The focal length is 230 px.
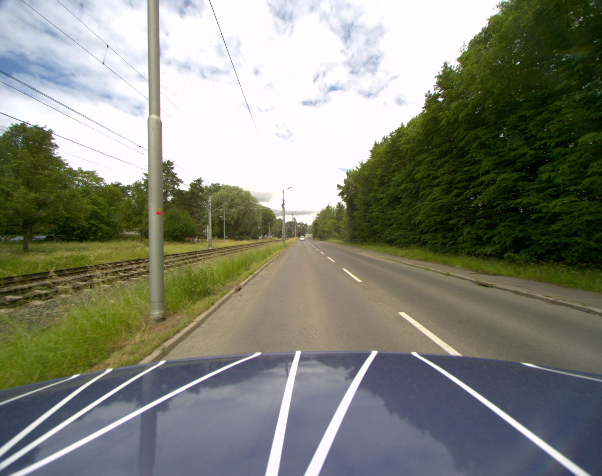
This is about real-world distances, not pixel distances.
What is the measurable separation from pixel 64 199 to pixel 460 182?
32.0 metres

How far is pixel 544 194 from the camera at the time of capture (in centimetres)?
910

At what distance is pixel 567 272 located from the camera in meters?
8.74

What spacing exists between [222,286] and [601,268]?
1230 cm

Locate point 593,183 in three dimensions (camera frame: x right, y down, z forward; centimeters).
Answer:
(880, -162, 688)

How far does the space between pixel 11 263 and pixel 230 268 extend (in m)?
13.5

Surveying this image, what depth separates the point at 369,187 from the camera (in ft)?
91.3

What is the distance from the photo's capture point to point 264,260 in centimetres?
1532

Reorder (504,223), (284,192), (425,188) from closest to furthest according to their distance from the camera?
(504,223) < (425,188) < (284,192)

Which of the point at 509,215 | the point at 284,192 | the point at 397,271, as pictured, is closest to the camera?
the point at 397,271

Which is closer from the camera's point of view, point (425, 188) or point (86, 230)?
point (425, 188)

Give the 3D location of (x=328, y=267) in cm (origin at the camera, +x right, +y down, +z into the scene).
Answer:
(140, 155, 1172)

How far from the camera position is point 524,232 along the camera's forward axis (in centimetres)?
987

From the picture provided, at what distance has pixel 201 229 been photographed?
149ft

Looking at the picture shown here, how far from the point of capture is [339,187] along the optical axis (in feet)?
120

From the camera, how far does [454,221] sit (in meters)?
15.0

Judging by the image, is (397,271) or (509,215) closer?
(397,271)

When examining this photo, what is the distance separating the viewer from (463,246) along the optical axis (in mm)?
13611

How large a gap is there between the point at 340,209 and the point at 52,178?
4773cm

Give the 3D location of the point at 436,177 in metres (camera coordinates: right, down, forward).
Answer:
(8.68, -3.86, 14.55)

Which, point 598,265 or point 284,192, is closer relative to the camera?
point 598,265

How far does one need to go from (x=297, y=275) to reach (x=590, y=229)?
1005 centimetres

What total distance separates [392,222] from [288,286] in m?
18.6
